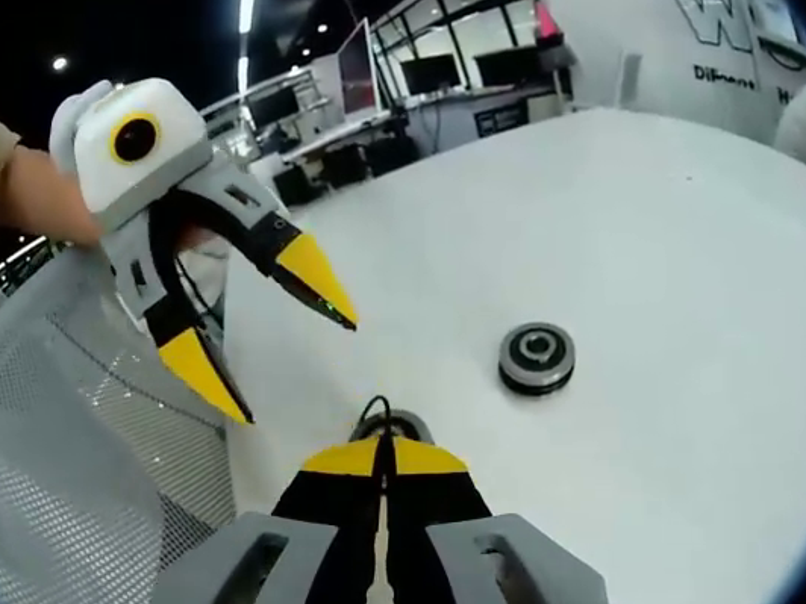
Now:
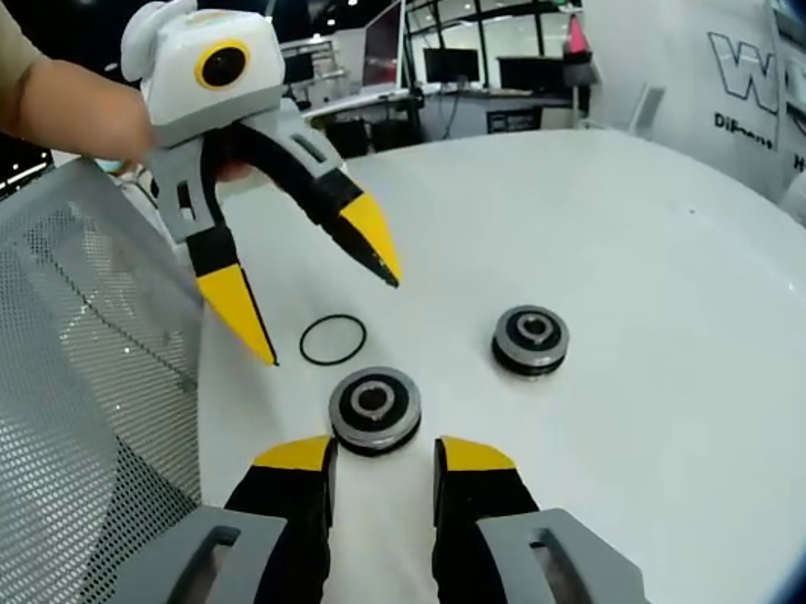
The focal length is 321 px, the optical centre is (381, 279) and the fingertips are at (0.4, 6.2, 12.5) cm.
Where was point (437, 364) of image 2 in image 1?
[443, 396]
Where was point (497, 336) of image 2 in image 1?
[502, 361]
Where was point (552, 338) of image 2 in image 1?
[557, 353]
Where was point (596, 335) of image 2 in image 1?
[603, 339]
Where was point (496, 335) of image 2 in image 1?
[500, 360]
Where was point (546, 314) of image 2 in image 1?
[548, 329]
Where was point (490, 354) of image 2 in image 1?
[497, 380]
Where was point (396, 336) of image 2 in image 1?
[395, 373]
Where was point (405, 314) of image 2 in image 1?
[406, 349]
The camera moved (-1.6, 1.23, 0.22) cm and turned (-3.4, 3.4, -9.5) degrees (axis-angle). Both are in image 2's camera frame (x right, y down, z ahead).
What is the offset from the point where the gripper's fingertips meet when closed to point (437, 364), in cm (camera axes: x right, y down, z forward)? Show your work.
Same point in image 1: (443, 396)
Lens distortion: small
Corrected for the turn = (443, 396) rotated by (3.4, -3.4, 9.5) degrees = (405, 381)
Shift in x = 405 - 437 = -32 px
Pixels from centre = 405 - 381 = 24 px
Depth = (focal length × move right - pixels from centre × move ahead) / shift = (321 × (-1.6) - 24 × 0.22) / (-32) = (-513.6 - 5.28) / (-32) = -518.88 / (-32) = 16.2 cm
Right of the camera = (x - centre x) × depth / focal length = (437 - 381) × 16.2 / 321 = 2.8 cm
Down from the camera = (y - centre y) × depth / focal length = (364 - 279) × 16.2 / 321 = 4.3 cm
From the fingertips = (right, down, depth) - fingertips = (2.8, 4.3, 16.2) - (0.4, 6.2, 12.5) = (2.4, -1.9, 3.7) cm
Between the fingers? no
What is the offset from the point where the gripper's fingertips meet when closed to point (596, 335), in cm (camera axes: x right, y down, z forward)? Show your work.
Same point in image 1: (603, 339)
Lens distortion: large, but it mostly cancels out here
Corrected for the turn = (603, 339) rotated by (3.4, -3.4, 9.5) degrees = (563, 350)
Shift in x = 563 - 596 = -33 px
Pixels from centre = 563 - 381 = 182 px
Depth = (focal length × move right - pixels from centre × move ahead) / shift = (321 × (-1.6) - 182 × 0.22) / (-33) = (-513.6 - 40.04) / (-33) = -553.64 / (-33) = 16.8 cm
Right of the camera ≈ 13.6 cm
Down from the camera ≈ 3.5 cm
From the fingertips = (right, down, depth) - fingertips = (13.6, 3.5, 16.8) - (0.4, 6.2, 12.5) = (13.2, -2.7, 4.3) cm
Between the fingers? no
